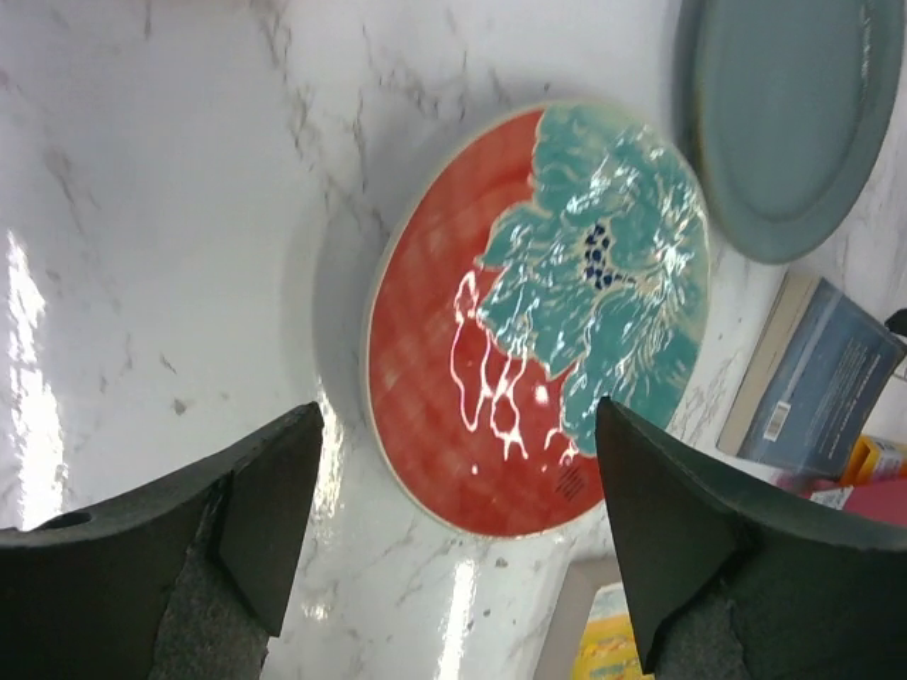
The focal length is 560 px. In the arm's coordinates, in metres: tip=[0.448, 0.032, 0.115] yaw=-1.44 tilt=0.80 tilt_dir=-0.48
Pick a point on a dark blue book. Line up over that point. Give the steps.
Dark blue book: pixel (815, 383)
Going straight down, the gripper lands at: (331, 334)
Error right in the picture ≈ 0.392 m
Error up in the picture ≈ -0.088 m
Picture right, in the arm's axes = (cos(yaw), sin(yaw)) = (cos(-1.44), sin(-1.44)) = (0.130, -0.991)
Picture up, in the arm's axes = (-sin(yaw), cos(yaw)) = (0.991, 0.130)
Move = error right * picture right + error up * picture up = 0.392 * (0.130, -0.991) + (-0.088) * (0.991, 0.130) = (-0.036, -0.400) m
Target = tip + move = (0.448, 0.032) + (-0.036, -0.400) = (0.412, -0.368) m
Length of the move = sqrt((-0.036)^2 + (-0.400)^2) = 0.402 m
Lined up to begin with (within 0.02 m)? 0.402 >= 0.02, so no
